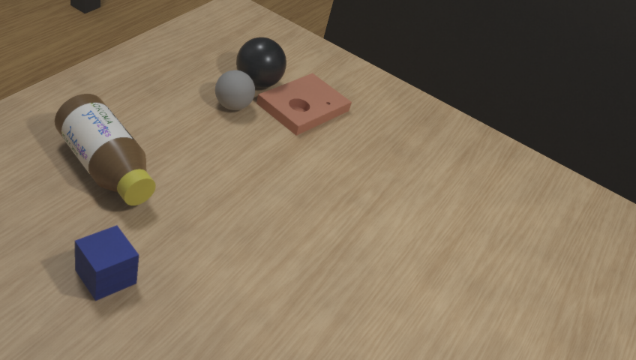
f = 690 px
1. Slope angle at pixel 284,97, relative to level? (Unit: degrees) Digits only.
0
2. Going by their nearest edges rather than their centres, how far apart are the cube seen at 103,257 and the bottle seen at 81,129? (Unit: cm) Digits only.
4.2
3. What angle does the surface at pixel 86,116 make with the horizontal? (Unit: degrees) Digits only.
19
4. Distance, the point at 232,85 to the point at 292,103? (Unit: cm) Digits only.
8.2
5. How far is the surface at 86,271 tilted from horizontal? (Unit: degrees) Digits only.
90
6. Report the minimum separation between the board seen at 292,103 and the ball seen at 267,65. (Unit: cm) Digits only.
0.4
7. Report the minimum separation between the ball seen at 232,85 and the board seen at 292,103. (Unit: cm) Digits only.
0.9
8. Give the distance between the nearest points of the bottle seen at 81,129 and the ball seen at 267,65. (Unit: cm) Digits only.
16.5
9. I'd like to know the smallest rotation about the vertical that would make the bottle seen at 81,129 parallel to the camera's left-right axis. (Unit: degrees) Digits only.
51
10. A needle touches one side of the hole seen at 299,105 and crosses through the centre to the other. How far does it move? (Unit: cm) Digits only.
2.4
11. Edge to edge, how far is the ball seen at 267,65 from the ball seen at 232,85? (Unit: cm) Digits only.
0.8
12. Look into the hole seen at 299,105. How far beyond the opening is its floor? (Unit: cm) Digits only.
1.2
